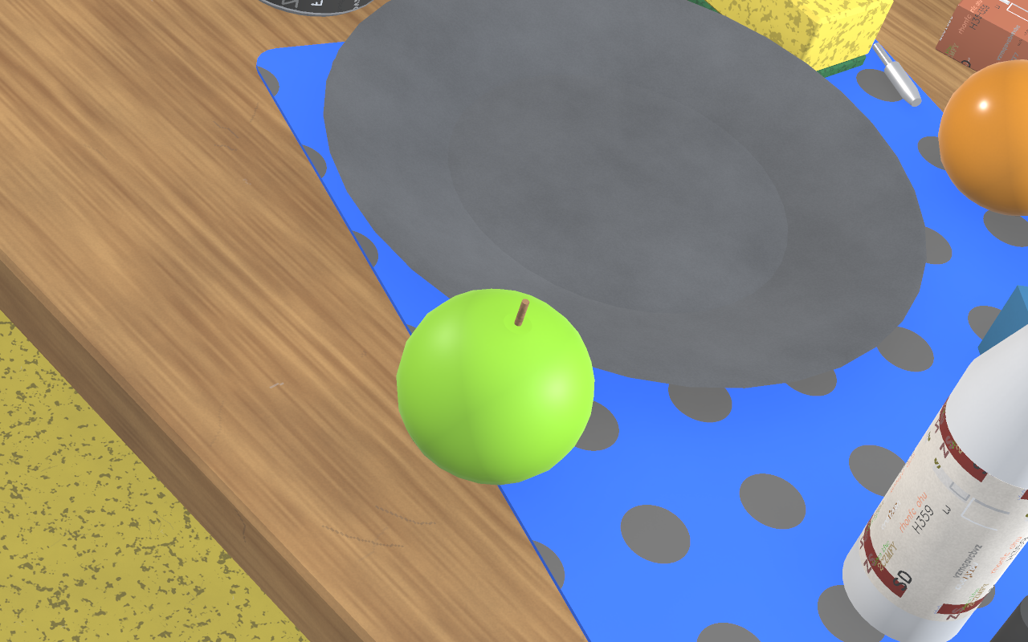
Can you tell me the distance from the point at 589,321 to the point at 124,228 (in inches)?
6.90

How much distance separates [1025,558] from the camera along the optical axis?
0.61 metres

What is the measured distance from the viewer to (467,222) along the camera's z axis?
0.66m

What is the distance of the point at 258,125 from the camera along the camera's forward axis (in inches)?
26.74

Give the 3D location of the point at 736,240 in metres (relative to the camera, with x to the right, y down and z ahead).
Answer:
(0.092, -0.033, 0.695)

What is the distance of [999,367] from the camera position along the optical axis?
1.663 feet

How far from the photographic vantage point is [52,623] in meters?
1.40

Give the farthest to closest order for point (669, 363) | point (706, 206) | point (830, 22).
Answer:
point (830, 22) > point (706, 206) > point (669, 363)

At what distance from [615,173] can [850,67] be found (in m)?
0.17

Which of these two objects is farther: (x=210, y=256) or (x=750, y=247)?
(x=750, y=247)

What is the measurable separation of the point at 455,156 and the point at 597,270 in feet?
0.26

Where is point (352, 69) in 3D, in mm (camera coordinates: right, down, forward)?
(-66, -103, 685)

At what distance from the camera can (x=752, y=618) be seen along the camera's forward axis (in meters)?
0.56

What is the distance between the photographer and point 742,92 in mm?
760

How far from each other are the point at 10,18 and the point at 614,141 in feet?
0.84

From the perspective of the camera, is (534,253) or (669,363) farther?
(534,253)

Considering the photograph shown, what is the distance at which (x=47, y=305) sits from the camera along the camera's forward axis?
1.920 ft
